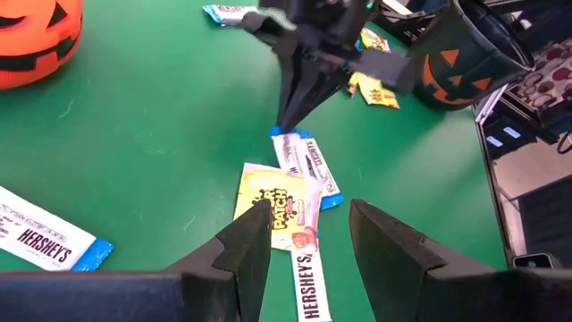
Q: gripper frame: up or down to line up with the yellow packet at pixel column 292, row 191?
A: Down
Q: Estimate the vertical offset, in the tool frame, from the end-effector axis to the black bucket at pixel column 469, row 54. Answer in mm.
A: Up 62 millimeters
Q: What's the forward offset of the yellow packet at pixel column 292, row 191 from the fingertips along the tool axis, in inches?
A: 6.5 inches
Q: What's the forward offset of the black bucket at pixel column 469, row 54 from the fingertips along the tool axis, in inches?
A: 13.8 inches
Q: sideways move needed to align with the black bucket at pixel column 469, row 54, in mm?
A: Right 253 millimeters
